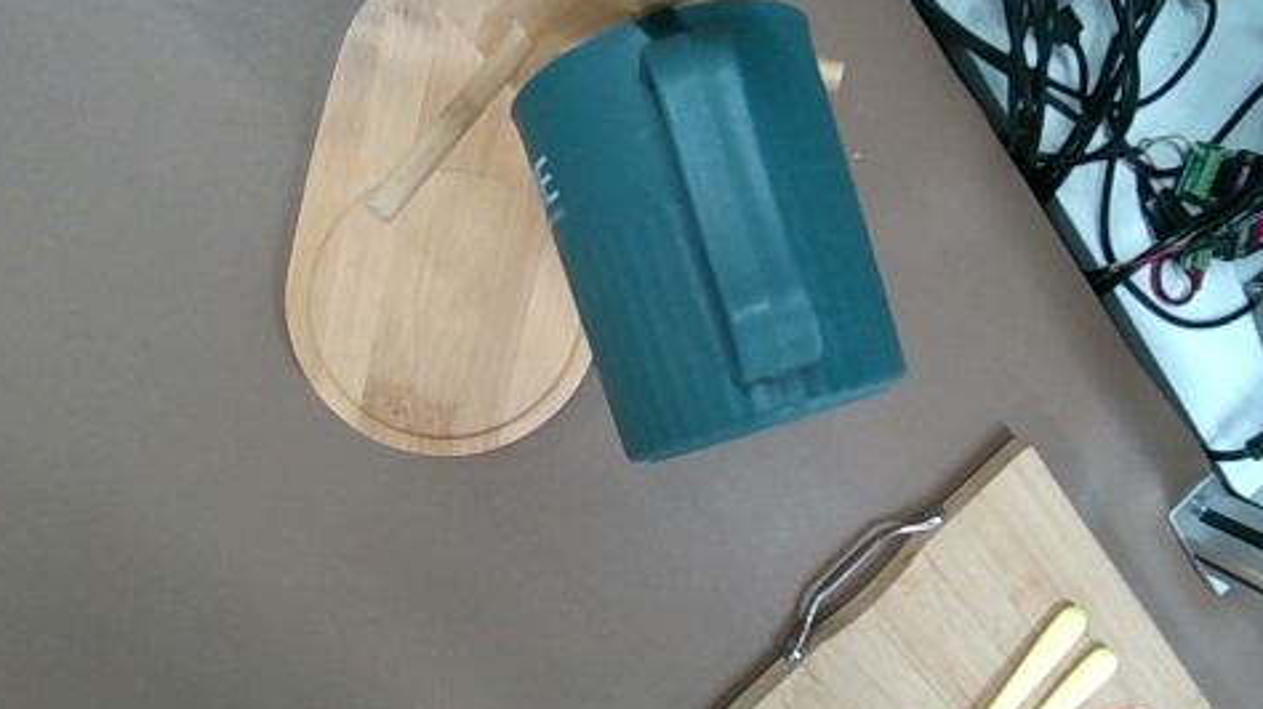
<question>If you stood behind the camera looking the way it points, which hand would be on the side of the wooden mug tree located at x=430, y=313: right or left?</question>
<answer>left</answer>
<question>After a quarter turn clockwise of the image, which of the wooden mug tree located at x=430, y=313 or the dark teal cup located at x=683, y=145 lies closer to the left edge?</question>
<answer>the wooden mug tree</answer>
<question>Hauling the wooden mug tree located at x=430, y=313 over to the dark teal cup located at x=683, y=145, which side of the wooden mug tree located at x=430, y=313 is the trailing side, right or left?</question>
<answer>left</answer>
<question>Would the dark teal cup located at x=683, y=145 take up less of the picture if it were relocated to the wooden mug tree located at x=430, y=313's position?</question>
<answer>yes</answer>
